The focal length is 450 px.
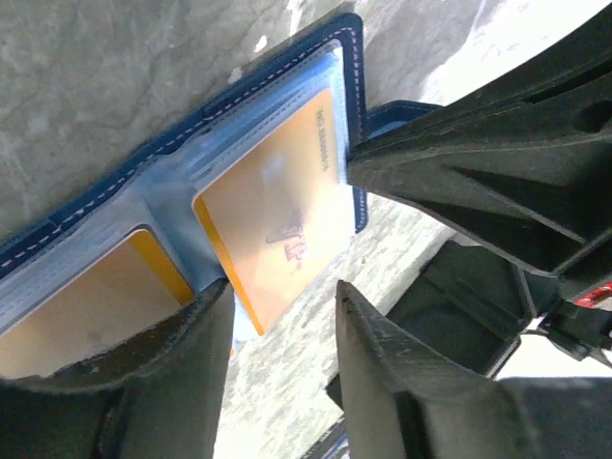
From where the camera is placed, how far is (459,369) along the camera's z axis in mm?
78

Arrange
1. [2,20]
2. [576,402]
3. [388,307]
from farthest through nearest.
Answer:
[388,307] > [2,20] > [576,402]

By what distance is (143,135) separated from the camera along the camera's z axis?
0.353ft

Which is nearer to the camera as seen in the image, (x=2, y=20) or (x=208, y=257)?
(x=2, y=20)

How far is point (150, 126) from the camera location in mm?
108

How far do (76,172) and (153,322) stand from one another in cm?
5.0

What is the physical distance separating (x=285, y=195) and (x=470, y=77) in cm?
13.0

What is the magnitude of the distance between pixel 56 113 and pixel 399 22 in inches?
4.50

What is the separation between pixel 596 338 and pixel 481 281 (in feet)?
0.731

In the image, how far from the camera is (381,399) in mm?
69

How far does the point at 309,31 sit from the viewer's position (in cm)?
12.8

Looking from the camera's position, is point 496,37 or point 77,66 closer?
point 77,66

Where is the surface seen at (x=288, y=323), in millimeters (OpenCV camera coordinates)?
(-9, 47, 223)

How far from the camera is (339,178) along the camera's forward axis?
0.532 ft

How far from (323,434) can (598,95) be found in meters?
0.370

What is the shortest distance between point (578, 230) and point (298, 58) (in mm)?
97

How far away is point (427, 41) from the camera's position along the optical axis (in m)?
0.173

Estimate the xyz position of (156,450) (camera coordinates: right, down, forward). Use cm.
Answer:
(-2.5, 3.6, 7.3)

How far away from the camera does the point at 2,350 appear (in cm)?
9.8

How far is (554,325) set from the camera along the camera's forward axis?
476 mm

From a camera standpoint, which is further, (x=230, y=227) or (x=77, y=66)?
(x=230, y=227)

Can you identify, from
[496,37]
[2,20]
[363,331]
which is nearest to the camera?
[2,20]

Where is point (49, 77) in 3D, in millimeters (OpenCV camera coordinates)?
(-50, -30, 86)
